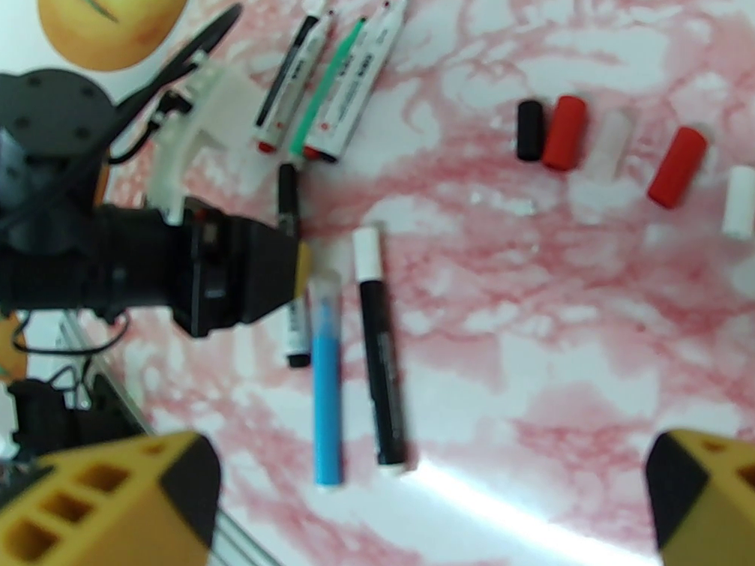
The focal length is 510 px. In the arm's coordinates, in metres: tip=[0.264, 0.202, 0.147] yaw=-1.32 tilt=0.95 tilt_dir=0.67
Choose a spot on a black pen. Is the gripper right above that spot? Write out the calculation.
Black pen: pixel (375, 301)
Going straight down, the gripper lands at: (600, 429)
Offset right in the image ≈ -0.117 m
Offset up in the image ≈ 0.074 m
Image right, in the arm's axes = (cos(yaw), sin(yaw)) = (cos(-1.32), sin(-1.32)) = (0.248, -0.969)
Image up, in the arm's axes = (-sin(yaw), cos(yaw)) = (0.969, 0.248)
Move = offset right × image right + offset up × image up = -0.117 × (0.248, -0.969) + 0.074 × (0.969, 0.248) = (0.043, 0.132) m
Target = tip + move = (0.264, 0.202) + (0.043, 0.132) = (0.307, 0.334) m
Length of the move = √(0.043² + 0.132²) = 0.139 m
Lined up (within 0.02 m)? 0.139 ≥ 0.02, so no
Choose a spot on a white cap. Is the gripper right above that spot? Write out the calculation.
White cap: pixel (368, 262)
Going straight down, the gripper lands at: (600, 429)
Offset right in the image ≈ -0.122 m
Offset up in the image ≈ 0.097 m
Image right, in the arm's axes = (cos(yaw), sin(yaw)) = (cos(-1.32), sin(-1.32)) = (0.248, -0.969)
Image up, in the arm's axes = (-sin(yaw), cos(yaw)) = (0.969, 0.248)
Move = offset right × image right + offset up × image up = -0.122 × (0.248, -0.969) + 0.097 × (0.969, 0.248) = (0.064, 0.142) m
Target = tip + move = (0.264, 0.202) + (0.064, 0.142) = (0.328, 0.344) m
Length of the move = √(0.064² + 0.142²) = 0.156 m
Lined up (within 0.02 m)? 0.156 ≥ 0.02, so no
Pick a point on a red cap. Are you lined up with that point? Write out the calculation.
Red cap: pixel (568, 125)
Going straight down, the gripper lands at: (600, 429)
Offset right in the image ≈ 0.004 m
Offset up in the image ≈ 0.147 m
Image right, in the arm's axes = (cos(yaw), sin(yaw)) = (cos(-1.32), sin(-1.32)) = (0.248, -0.969)
Image up, in the arm's axes = (-sin(yaw), cos(yaw)) = (0.969, 0.248)
Move = offset right × image right + offset up × image up = 0.004 × (0.248, -0.969) + 0.147 × (0.969, 0.248) = (0.143, 0.033) m
Target = tip + move = (0.264, 0.202) + (0.143, 0.033) = (0.407, 0.235) m
Length of the move = √(0.143² + 0.033²) = 0.147 m
Lined up (within 0.02 m)? 0.147 ≥ 0.02, so no
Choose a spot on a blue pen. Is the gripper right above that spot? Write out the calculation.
Blue pen: pixel (325, 288)
Going straight down, the gripper lands at: (600, 429)
Offset right in the image ≈ -0.167 m
Offset up in the image ≈ 0.090 m
Image right, in the arm's axes = (cos(yaw), sin(yaw)) = (cos(-1.32), sin(-1.32)) = (0.248, -0.969)
Image up, in the arm's axes = (-sin(yaw), cos(yaw)) = (0.969, 0.248)
Move = offset right × image right + offset up × image up = -0.167 × (0.248, -0.969) + 0.090 × (0.969, 0.248) = (0.046, 0.184) m
Target = tip + move = (0.264, 0.202) + (0.046, 0.184) = (0.310, 0.386) m
Length of the move = √(0.046² + 0.184²) = 0.190 m
Lined up (within 0.02 m)? 0.190 ≥ 0.02, so no
